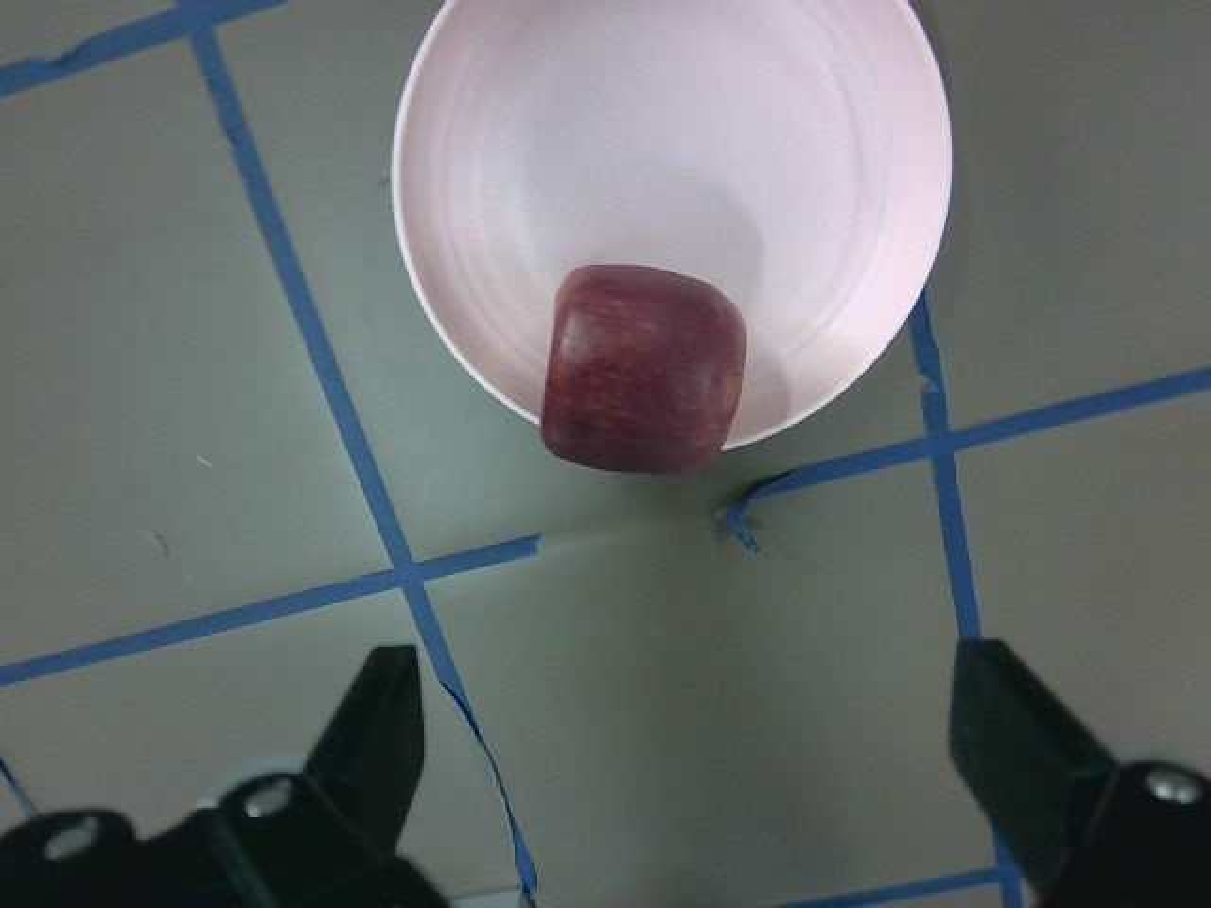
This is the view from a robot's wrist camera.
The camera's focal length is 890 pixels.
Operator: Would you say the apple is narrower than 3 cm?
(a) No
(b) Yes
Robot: (a) No
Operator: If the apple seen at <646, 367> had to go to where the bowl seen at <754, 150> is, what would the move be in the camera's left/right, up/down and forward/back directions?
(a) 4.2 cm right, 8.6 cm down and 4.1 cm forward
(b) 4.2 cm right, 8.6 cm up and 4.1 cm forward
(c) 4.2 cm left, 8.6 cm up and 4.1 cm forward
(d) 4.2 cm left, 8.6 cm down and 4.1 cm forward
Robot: (b) 4.2 cm right, 8.6 cm up and 4.1 cm forward
